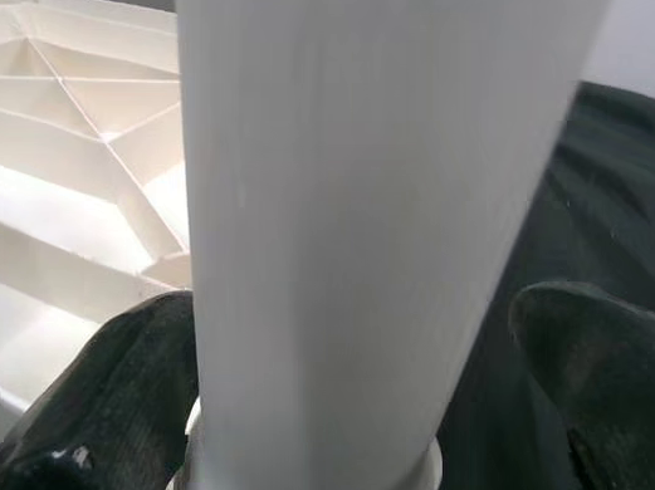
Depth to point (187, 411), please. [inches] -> 3.0 inches, roughly.
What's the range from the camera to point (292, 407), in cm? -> Estimated at 6.1 centimetres.
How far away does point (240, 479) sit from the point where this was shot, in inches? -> 2.8 inches from the camera.
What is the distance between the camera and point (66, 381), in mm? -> Maybe 64 millimetres.
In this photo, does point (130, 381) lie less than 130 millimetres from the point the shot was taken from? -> yes
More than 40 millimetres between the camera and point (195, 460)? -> yes
